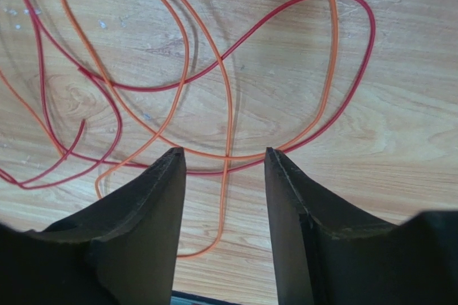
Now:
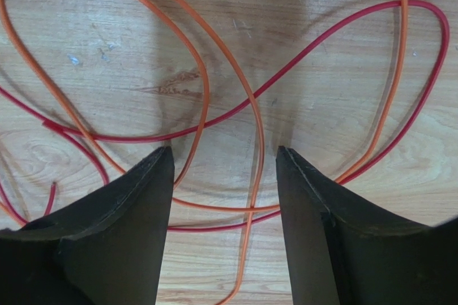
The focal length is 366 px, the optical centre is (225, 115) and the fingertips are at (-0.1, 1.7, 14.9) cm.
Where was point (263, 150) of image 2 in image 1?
[233, 107]
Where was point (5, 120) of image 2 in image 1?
[55, 66]
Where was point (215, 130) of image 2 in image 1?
[199, 88]
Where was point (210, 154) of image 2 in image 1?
[195, 107]
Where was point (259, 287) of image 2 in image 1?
[237, 238]
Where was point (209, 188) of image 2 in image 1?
[195, 137]
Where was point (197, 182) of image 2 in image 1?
[186, 131]
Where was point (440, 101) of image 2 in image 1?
[376, 78]
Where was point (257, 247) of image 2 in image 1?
[234, 198]
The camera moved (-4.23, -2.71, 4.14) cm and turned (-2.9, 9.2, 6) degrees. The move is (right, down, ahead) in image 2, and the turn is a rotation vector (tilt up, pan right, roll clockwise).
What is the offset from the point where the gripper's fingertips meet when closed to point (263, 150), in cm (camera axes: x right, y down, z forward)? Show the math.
In image 1: (233, 107)
Lens distortion: small
Corrected for the turn = (233, 107) rotated by (2.9, -9.2, -6) degrees = (172, 91)
Parallax in x = 172 − 263 = -91 px
Pixels from centre = 172 − 225 = -53 px
Depth = (focal length × move right − pixels from centre × move ahead) ÷ parallax = (366 × (-4.23) − (-53) × 4.14) ÷ (-91) = (-1548.18 − (-219.42)) ÷ (-91) = -1328.76 ÷ (-91) = 14.6 cm
Right of the camera = (x − centre x) × depth ÷ focal length = (263 − 225) × 14.6 ÷ 366 = 1.5 cm
Down from the camera = (y − centre y) × depth ÷ focal length = (150 − 115) × 14.6 ÷ 366 = 1.4 cm
From the fingertips = (right, down, depth) − fingertips = (1.5, 1.4, 14.6) − (-0.1, 1.7, 14.9) = (1.6, -0.3, -0.3) cm
If I closed now, would that point be between the fingertips? yes
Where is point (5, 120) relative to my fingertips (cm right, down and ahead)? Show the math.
In image 1: (55, 66)
Lens distortion: small
Corrected for the turn = (55, 66) rotated by (2.9, -9.2, -6) degrees = (-30, 65)
Parallax in y = 65 − 120 = -55 px
Pixels from centre = 65 − 115 = -50 px
Depth = (focal length × move down − pixels from centre × move ahead) ÷ parallax = (366 × (-2.71) − (-50) × 4.14) ÷ (-55) = (-991.86 − (-207)) ÷ (-55) = -784.86 ÷ (-55) = 14.3 cm
Right of the camera = (x − centre x) × depth ÷ focal length = (5 − 225) × 14.3 ÷ 366 = -8.6 cm
Down from the camera = (y − centre y) × depth ÷ focal length = (120 − 115) × 14.3 ÷ 366 = 0.2 cm
From the fingertips = (right, down, depth) − fingertips = (-8.6, 0.2, 14.3) − (-0.1, 1.7, 14.9) = (-8.5, -1.5, -0.6) cm
If I closed now, would that point be between the fingertips? no
